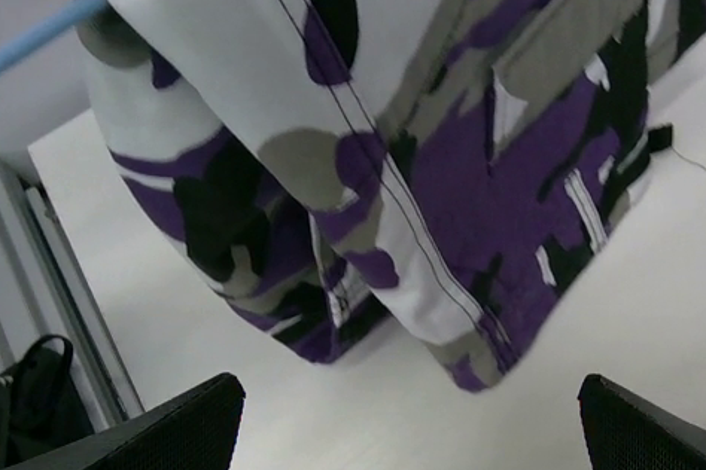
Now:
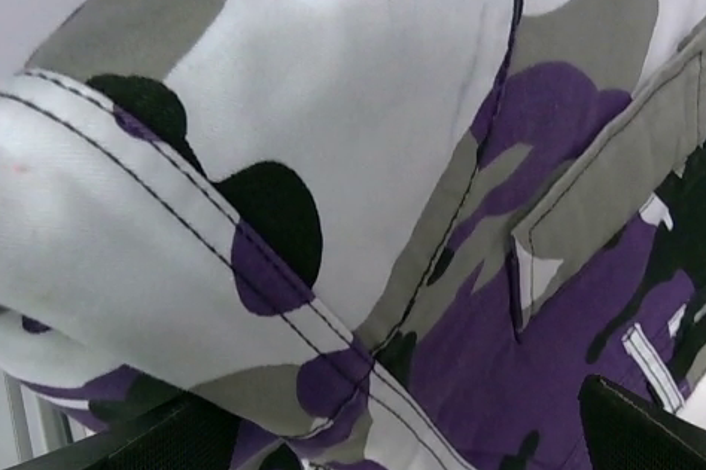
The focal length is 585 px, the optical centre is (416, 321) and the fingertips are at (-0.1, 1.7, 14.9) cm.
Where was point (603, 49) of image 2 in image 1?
out of view
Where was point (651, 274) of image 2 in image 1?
[589, 128]
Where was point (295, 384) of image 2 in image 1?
[334, 153]
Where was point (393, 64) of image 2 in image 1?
out of view
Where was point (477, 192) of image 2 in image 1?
[467, 20]
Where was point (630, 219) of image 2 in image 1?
[578, 75]
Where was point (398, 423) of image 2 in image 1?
[402, 216]
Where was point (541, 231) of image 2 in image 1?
[513, 70]
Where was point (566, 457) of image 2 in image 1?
[520, 279]
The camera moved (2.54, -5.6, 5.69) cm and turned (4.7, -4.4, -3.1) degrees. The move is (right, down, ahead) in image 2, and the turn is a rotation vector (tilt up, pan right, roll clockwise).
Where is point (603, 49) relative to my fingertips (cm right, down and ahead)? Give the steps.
In image 1: out of view, so can't triangulate
Depth by eye ≈ 19.1 cm
Right of the camera ≈ 6.2 cm
Down from the camera ≈ -9.0 cm
From the fingertips = (right, down, depth) − fingertips = (6.2, -9.0, 19.1) − (-0.1, 1.7, 14.9) = (6.3, -10.7, 4.2) cm
If I closed now, would that point be between the fingertips? no
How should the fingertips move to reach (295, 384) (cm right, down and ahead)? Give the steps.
In image 1: (334, 153)
Lens distortion: small
Corrected for the turn = (334, 153) rotated by (-4.7, 4.4, 3.1) degrees = (388, 202)
Disparity in y = 202 − 384 = -182 px
Pixels from centre = 202 − 321 = -119 px
Depth = (focal length × move down − pixels from centre × move ahead) / disparity = (585 × (-5.6) − (-119) × 5.69) / (-182) = (-3276 − (-677.11)) / (-182) = -2598.89 / (-182) = 14.3 cm
Right of the camera = (x − centre x) × depth / focal length = (295 − 416) × 14.3 / 585 = -3.0 cm
Down from the camera = (y − centre y) × depth / focal length = (384 − 321) × 14.3 / 585 = 1.5 cm
From the fingertips = (right, down, depth) − fingertips = (-3.0, 1.5, 14.3) − (-0.1, 1.7, 14.9) = (-2.9, -0.2, -0.6) cm
If I closed now, would that point be between the fingertips? maybe
